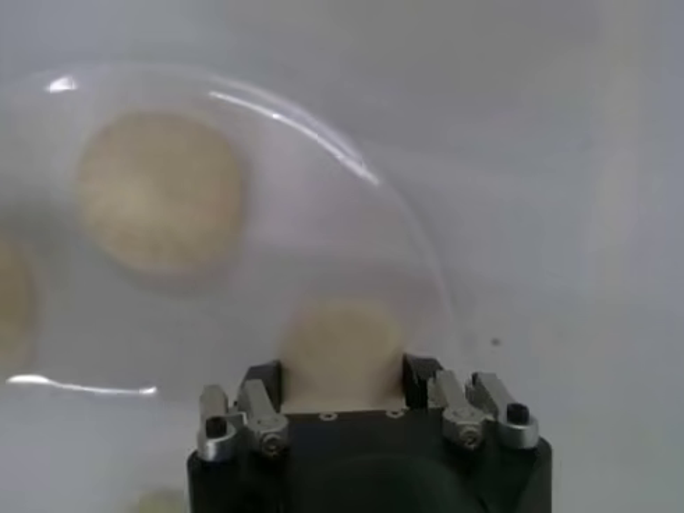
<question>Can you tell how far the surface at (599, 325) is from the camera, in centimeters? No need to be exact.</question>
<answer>33 cm</answer>
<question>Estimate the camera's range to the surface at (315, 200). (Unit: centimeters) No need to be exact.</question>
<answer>26 cm</answer>
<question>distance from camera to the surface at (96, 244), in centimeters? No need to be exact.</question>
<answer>23 cm</answer>
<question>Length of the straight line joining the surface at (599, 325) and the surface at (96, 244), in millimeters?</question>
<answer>327 mm</answer>
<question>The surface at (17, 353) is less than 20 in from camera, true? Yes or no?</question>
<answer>yes</answer>
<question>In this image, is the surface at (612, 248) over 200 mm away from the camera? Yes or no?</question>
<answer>yes</answer>
